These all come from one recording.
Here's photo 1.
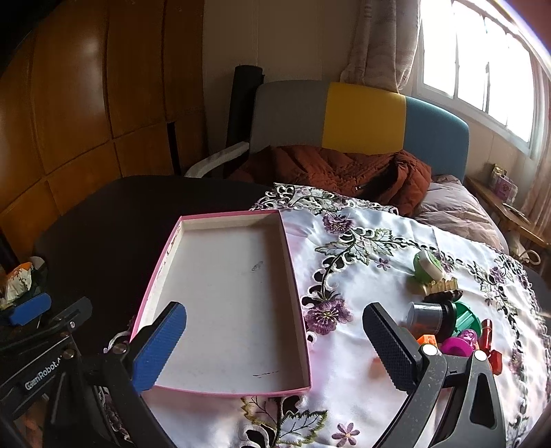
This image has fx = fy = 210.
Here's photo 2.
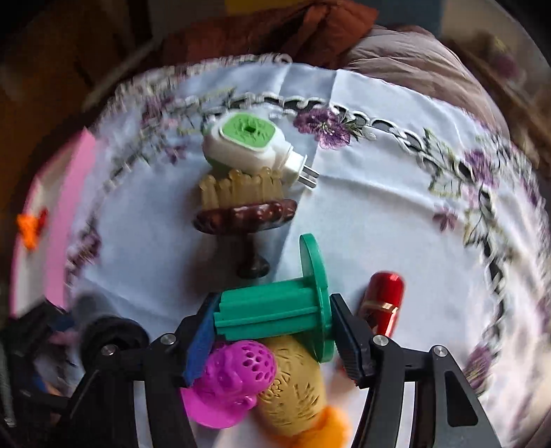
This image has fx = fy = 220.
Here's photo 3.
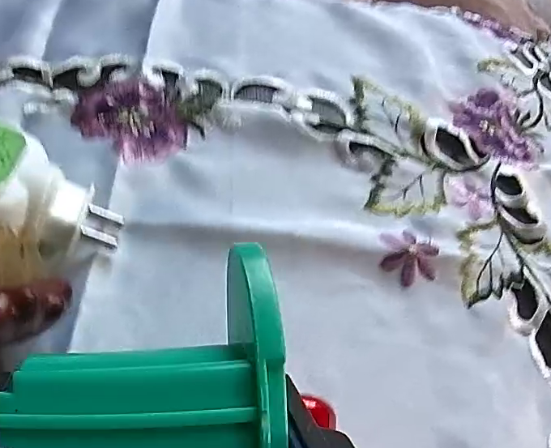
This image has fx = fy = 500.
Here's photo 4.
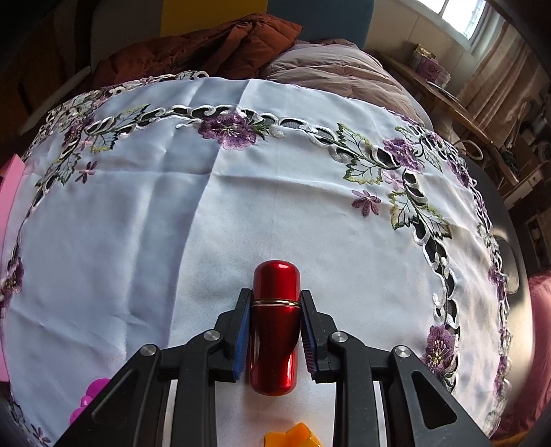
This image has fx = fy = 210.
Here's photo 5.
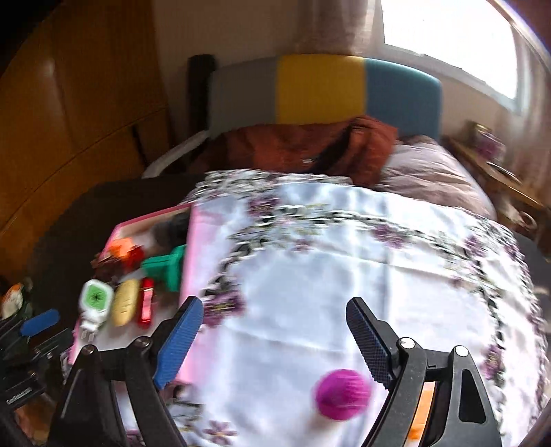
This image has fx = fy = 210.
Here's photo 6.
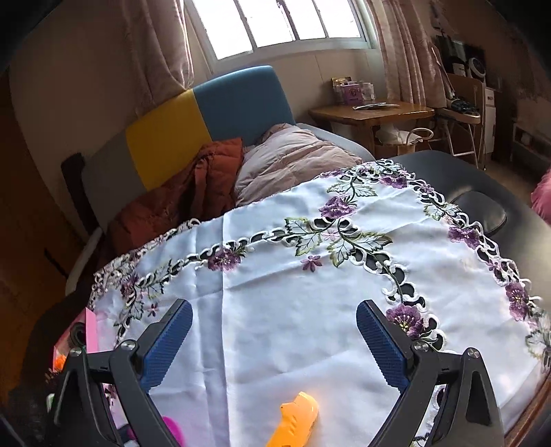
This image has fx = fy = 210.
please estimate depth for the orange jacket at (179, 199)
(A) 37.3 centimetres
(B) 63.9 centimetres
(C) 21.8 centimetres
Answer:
B
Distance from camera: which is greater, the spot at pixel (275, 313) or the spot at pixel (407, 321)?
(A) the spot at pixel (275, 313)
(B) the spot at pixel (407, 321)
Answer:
A
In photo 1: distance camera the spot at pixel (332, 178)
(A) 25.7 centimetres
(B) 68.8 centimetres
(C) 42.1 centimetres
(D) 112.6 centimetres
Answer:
B
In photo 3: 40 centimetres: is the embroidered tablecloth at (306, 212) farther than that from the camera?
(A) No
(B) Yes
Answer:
A
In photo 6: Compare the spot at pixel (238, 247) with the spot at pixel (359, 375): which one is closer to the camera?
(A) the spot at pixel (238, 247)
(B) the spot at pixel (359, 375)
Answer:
B
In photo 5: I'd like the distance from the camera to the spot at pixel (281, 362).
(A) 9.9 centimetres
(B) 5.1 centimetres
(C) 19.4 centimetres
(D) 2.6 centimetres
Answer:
C
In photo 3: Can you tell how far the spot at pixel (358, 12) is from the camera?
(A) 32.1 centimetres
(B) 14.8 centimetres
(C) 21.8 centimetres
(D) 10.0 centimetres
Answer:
A
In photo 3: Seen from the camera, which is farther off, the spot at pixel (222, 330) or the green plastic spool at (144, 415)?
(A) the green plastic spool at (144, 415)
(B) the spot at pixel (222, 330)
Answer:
B
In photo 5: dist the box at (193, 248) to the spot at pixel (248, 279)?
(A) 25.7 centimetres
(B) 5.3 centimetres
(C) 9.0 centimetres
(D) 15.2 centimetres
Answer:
C
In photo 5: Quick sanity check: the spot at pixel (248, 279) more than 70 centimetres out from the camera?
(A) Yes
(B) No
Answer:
B
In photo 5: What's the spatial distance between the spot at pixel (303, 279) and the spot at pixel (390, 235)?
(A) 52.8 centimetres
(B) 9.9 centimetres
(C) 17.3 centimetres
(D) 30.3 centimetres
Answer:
C
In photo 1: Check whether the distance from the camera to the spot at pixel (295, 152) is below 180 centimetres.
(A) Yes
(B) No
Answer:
A
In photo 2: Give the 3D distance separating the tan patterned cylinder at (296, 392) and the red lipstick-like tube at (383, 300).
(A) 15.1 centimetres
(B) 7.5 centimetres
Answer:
B
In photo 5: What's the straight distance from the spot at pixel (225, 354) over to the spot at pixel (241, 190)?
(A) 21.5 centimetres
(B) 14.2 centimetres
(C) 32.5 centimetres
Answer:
C
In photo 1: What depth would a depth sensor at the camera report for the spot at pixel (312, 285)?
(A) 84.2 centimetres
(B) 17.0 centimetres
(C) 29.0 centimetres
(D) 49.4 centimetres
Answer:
C
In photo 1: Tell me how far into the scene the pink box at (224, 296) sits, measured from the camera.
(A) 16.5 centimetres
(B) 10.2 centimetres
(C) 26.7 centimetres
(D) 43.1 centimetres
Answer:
C
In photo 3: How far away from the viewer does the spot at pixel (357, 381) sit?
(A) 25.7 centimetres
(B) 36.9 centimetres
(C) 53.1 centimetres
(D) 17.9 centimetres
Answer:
D
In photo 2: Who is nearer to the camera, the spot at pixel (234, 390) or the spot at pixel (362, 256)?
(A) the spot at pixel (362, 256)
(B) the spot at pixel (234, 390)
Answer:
B
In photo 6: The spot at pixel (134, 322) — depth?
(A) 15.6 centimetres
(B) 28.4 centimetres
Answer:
B
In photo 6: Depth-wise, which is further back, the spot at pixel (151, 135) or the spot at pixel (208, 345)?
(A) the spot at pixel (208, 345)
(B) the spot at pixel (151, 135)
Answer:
B
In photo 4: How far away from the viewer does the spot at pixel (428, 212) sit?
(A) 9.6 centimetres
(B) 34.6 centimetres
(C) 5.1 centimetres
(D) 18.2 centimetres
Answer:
D
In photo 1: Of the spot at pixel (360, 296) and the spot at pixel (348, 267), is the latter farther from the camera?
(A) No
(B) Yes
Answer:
B
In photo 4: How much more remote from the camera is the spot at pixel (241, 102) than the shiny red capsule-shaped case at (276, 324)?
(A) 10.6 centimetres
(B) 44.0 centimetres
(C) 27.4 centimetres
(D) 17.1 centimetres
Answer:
A
